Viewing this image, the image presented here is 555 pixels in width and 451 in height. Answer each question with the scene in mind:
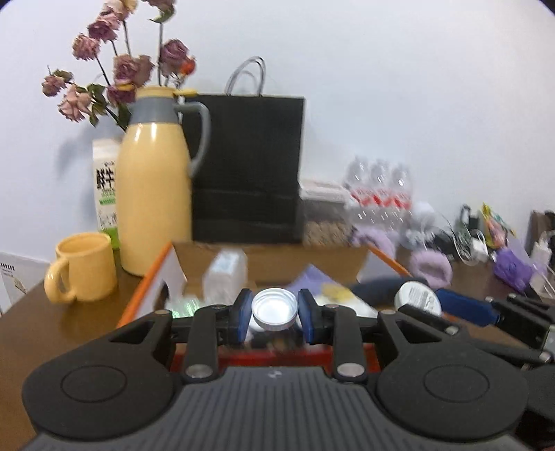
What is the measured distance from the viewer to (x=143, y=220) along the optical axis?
368mm

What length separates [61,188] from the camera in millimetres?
580

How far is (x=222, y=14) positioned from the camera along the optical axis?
47.5 centimetres

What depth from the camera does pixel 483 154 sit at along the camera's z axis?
62.1 centimetres

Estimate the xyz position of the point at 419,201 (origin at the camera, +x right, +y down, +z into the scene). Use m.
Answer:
(0.412, -0.088, 0.659)

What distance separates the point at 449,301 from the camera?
16.5 centimetres

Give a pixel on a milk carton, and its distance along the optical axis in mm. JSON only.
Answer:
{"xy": [105, 187], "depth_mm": 429}

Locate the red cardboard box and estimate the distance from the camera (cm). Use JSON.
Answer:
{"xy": [277, 357], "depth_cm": 17.2}

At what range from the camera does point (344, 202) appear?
0.49m

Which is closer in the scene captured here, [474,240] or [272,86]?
[272,86]

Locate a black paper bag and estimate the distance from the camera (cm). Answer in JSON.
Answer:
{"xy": [248, 169], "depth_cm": 50.6}

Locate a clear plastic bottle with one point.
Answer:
[224,274]

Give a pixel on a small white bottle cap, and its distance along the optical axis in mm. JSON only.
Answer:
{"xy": [275, 308], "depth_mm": 137}

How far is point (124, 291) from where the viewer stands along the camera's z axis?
1.118ft

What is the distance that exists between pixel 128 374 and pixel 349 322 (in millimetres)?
76

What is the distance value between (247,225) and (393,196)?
36.9 cm

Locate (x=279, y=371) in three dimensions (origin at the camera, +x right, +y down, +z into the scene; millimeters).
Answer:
(1, 36, 60)

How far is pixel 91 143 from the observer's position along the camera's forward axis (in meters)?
0.55

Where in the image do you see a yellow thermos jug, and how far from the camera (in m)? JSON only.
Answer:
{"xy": [154, 205], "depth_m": 0.369}

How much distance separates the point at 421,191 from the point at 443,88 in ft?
1.08

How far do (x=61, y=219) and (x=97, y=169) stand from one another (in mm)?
392

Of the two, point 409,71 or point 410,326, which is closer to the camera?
point 410,326

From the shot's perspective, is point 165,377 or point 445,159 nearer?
point 165,377
